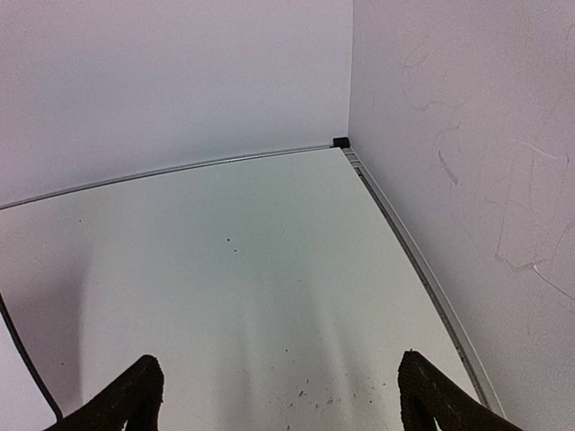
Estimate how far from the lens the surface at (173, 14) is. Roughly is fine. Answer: Approximately 40 centimeters
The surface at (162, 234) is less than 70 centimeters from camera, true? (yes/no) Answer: Yes
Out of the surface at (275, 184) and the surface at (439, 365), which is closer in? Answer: The surface at (439, 365)
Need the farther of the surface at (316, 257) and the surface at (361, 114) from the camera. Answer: The surface at (361, 114)
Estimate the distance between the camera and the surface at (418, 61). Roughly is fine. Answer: Approximately 31 centimeters
